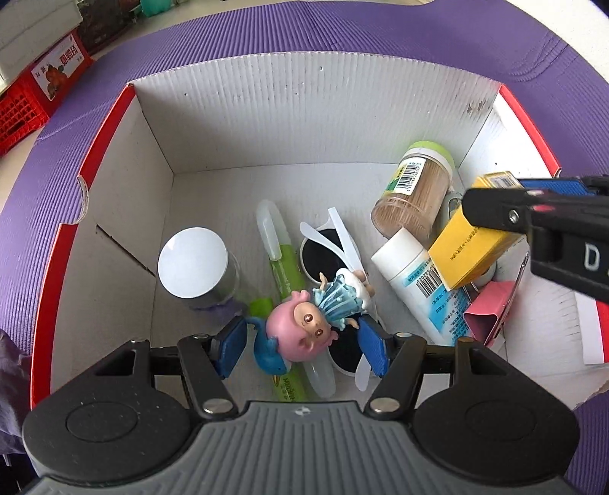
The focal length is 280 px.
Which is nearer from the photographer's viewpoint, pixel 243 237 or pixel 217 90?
pixel 217 90

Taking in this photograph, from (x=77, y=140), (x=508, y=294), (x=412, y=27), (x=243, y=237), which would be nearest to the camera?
(x=508, y=294)

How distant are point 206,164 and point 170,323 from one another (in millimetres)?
138

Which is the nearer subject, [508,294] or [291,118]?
[508,294]

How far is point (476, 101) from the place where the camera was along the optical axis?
171mm

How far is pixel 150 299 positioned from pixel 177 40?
0.631 m

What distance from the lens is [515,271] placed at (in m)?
0.170

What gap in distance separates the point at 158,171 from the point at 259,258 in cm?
11.1

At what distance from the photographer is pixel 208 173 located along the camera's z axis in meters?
0.242

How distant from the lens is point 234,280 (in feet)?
0.479

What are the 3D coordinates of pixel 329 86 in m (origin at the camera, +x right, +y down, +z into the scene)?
(0.019, -0.115, 0.172)

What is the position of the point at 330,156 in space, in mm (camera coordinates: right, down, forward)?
(24, -83, 237)

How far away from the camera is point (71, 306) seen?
10.2 centimetres

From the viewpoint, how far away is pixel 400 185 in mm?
189

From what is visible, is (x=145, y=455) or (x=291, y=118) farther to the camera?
(x=291, y=118)

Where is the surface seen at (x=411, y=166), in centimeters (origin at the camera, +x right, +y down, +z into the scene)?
(8.1, -6.4, 19.4)

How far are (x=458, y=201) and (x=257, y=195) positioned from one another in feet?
0.559

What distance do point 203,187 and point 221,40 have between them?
0.433m

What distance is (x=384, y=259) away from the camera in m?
0.180

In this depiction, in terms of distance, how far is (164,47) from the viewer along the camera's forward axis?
0.470m

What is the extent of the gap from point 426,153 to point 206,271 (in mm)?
177

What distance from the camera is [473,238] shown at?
0.441 ft

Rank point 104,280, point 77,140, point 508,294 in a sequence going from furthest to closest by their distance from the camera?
point 77,140
point 508,294
point 104,280
